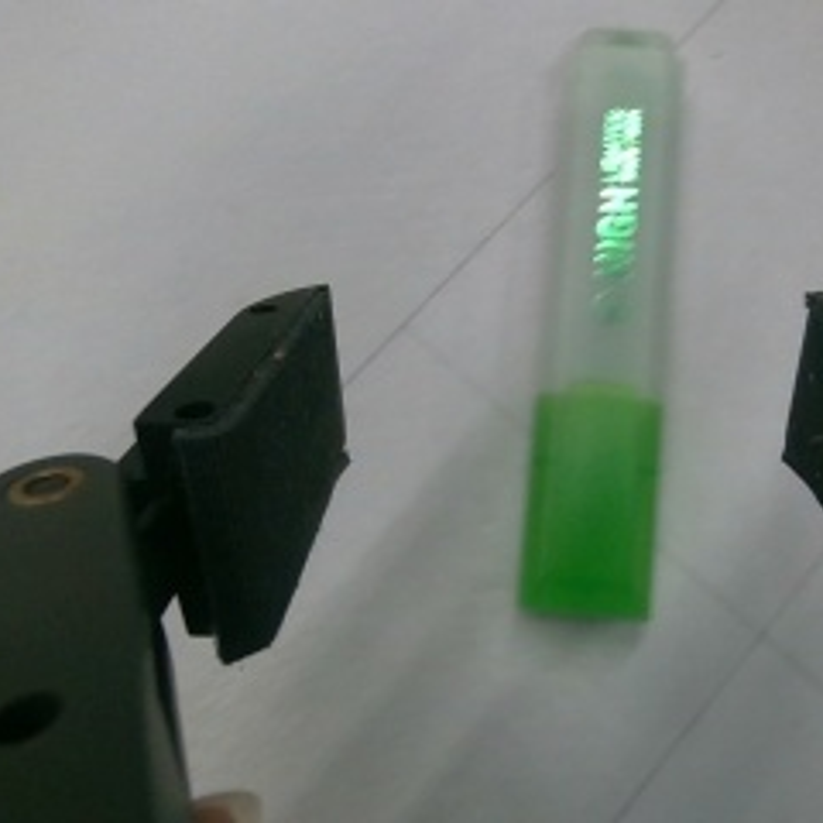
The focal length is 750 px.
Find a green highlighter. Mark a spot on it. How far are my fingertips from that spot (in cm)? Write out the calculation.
Where the fingertips would meet: pixel (551, 379), depth ≈ 10.8 cm
Green highlighter: pixel (598, 344), depth ≈ 15.0 cm
Ahead = object depth − fingertip depth = 15.0 − 10.8 = 4.2 cm
Right of the fingertips ≈ 1.1 cm
Down from the fingertips ≈ -0.9 cm
Total distance = √(ahead² + right² + down²) = √(4.2² + 1.1² + (-0.9)²) = 4.4 cm
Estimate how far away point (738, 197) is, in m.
0.16
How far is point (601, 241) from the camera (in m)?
0.16
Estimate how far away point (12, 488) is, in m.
0.07
